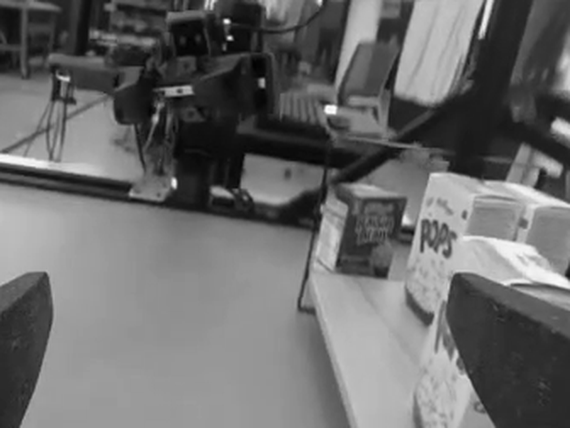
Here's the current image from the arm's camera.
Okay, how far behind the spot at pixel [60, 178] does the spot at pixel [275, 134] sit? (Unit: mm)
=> 374
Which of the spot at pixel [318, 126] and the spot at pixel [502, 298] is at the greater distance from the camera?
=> spot at pixel [318, 126]
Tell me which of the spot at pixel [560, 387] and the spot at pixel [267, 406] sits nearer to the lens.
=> spot at pixel [560, 387]
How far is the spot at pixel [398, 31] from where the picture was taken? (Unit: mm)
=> 4229
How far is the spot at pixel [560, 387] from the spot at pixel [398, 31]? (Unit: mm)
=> 4441
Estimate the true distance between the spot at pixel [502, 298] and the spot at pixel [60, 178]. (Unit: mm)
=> 817
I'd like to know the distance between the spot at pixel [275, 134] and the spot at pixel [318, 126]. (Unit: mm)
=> 112
